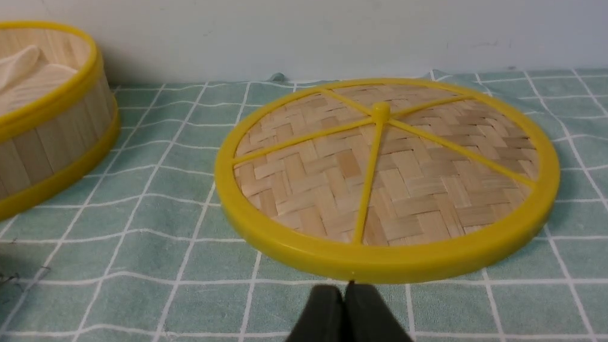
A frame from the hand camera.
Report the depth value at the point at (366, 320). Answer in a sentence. From the viewpoint of this photo, the point at (366, 320) is 3.8 in away.
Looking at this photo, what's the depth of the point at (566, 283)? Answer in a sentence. Along the camera's viewing axis, the point at (566, 283) is 12.6 in out.
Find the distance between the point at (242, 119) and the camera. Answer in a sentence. From where the picture was taken, the point at (242, 119) is about 20.1 in away.
